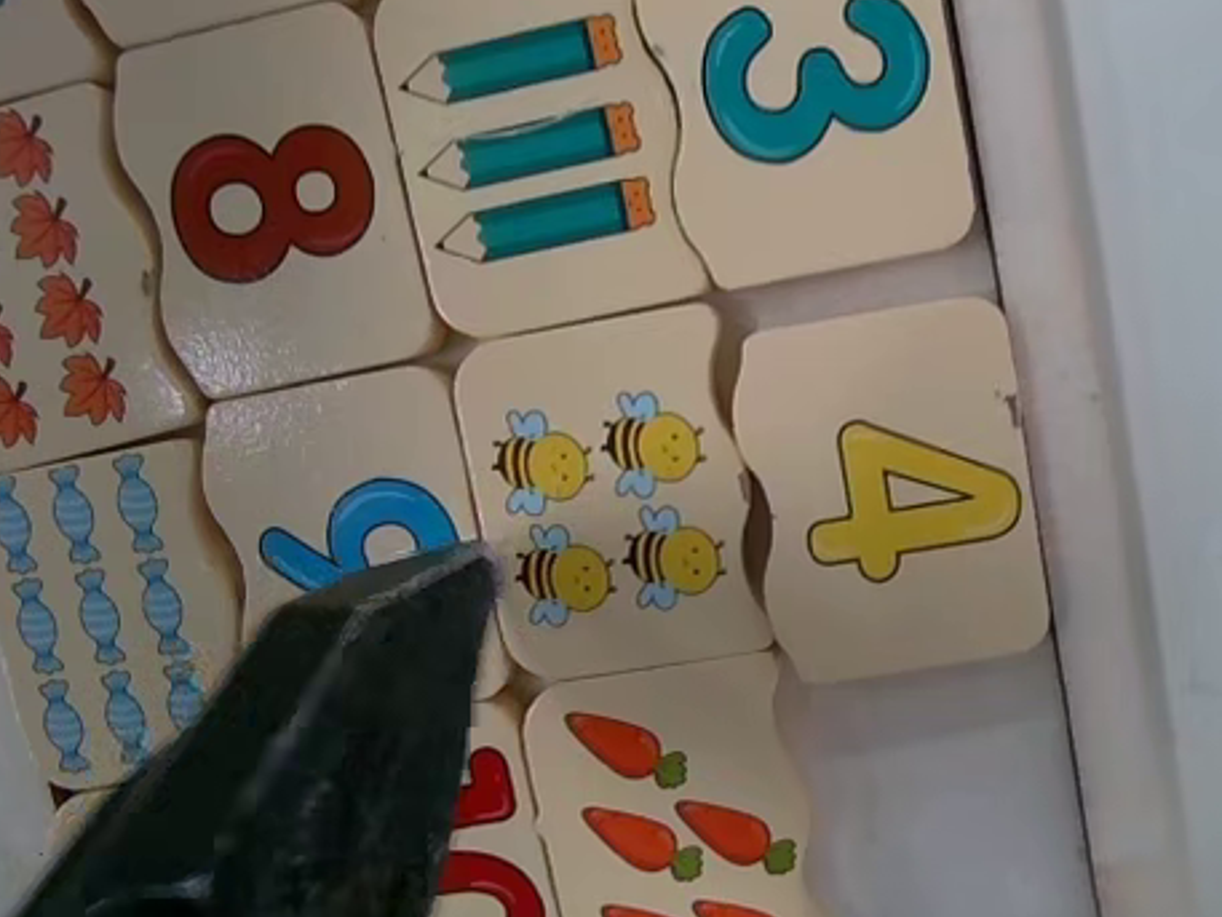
Question: Do you know how wide the tile seen at (x=881, y=418) is, in mm? Use a full sentence.
Answer: To fit around the tile seen at (x=881, y=418), the fingers should spread 26 mm.

